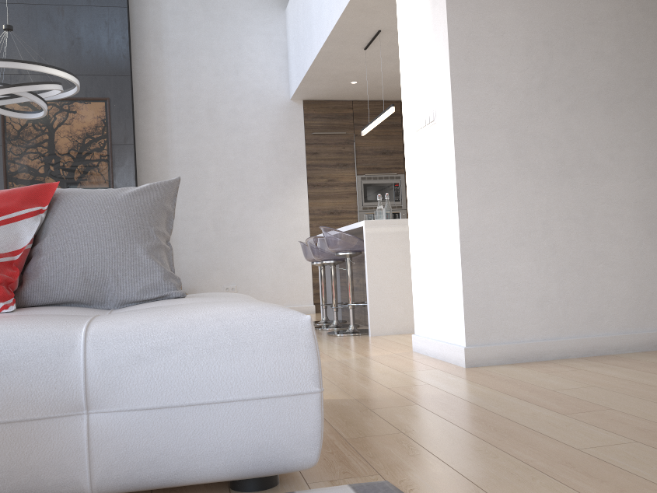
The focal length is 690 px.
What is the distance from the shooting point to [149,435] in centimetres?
146

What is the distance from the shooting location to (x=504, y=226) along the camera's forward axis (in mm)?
3362

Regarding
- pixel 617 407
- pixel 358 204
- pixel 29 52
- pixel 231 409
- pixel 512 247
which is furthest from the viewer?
pixel 358 204

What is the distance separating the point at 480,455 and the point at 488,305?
63.3 inches

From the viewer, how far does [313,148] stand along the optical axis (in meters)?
8.10

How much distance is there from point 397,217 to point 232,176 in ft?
6.62

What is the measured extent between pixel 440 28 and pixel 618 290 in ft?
5.25

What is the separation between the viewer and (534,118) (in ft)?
11.2

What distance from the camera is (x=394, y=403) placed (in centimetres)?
252

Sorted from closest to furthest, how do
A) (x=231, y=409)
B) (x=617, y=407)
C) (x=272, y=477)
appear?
(x=231, y=409) < (x=272, y=477) < (x=617, y=407)

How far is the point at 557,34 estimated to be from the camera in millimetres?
3465

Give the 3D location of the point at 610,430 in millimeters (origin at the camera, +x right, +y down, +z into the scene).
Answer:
(812, 529, 1957)

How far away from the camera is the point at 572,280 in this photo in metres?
3.42

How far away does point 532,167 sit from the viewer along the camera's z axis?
3403 millimetres

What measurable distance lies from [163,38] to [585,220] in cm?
580

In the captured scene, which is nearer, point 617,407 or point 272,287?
point 617,407

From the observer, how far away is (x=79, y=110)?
726cm

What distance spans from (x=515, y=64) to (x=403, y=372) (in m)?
1.61

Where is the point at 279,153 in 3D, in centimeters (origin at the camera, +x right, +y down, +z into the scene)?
(-57, -108, 801)

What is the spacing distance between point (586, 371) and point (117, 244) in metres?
2.05

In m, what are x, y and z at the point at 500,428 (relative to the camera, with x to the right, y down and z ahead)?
(0.52, 0.55, 2.05)

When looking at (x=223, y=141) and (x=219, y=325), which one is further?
(x=223, y=141)

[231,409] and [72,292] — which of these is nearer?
[231,409]
